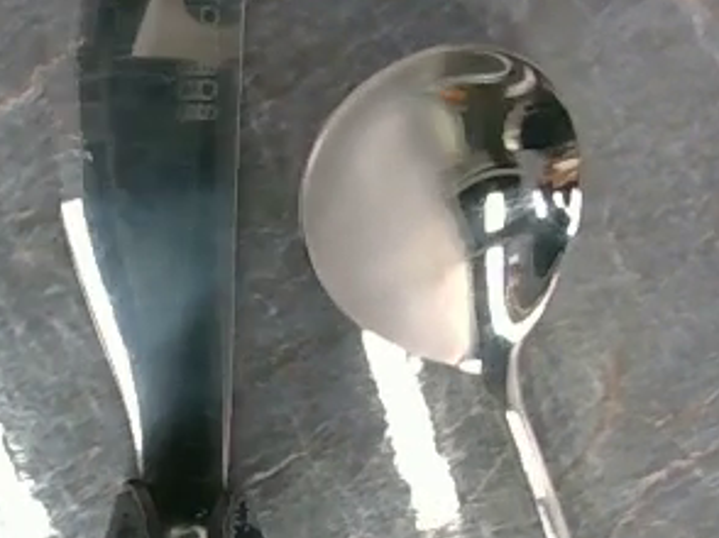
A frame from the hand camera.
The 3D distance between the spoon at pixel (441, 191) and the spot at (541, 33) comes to 25 millimetres.
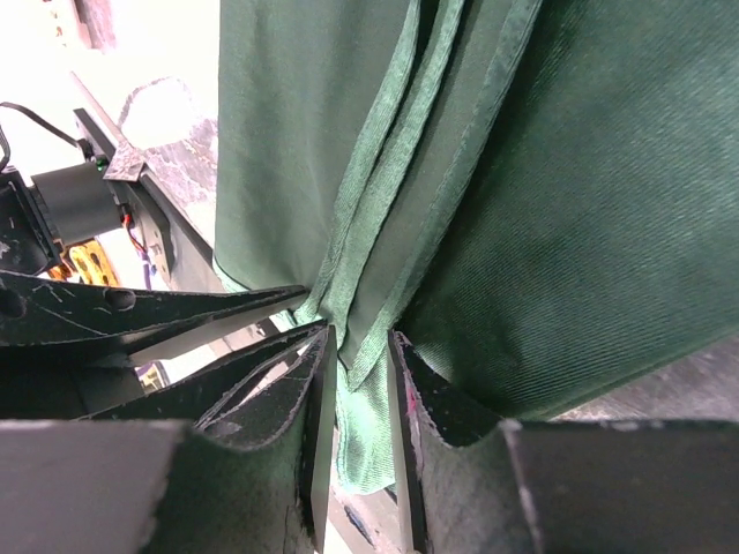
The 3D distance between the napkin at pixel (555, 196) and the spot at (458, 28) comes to 42 millimetres.
